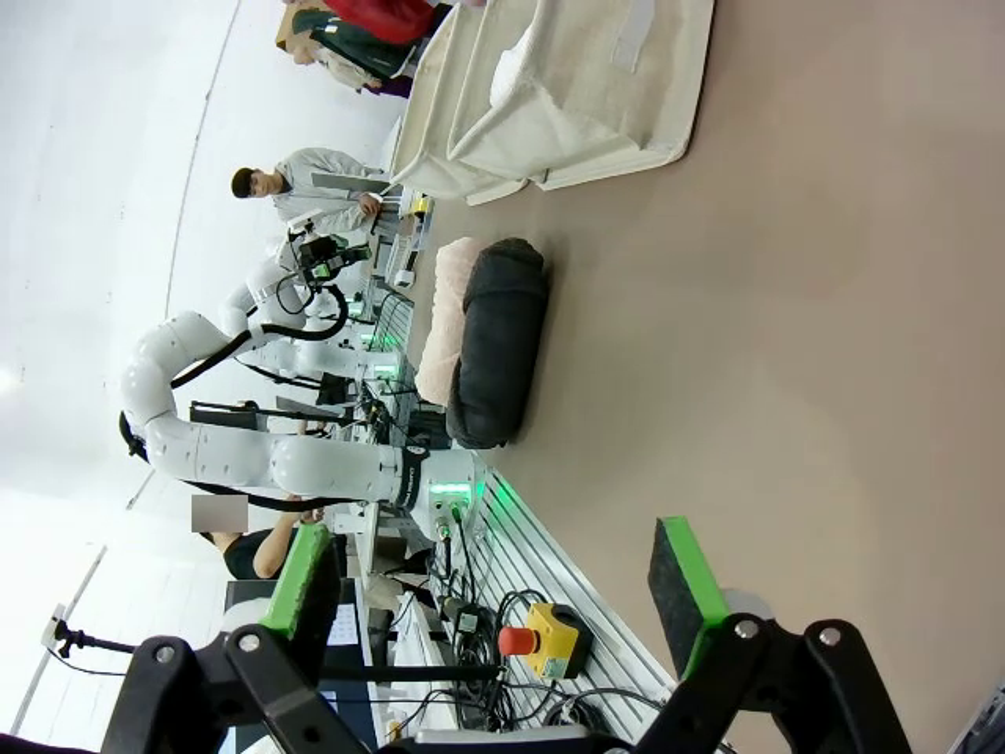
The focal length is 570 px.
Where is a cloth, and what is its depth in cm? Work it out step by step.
Pixel: (456, 259)
Edge pixels: (427, 399), (463, 238)
Apparent span = sqrt((463 - 427)^2 + (399 - 238)^2) = 165 px
Actual span: about 21.3 cm
Distance from the camera = focal length * actual span / apparent span = 570 * 21.3 / 165 = 73.6 cm
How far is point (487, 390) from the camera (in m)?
0.552
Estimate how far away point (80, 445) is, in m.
4.049
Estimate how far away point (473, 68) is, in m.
0.563
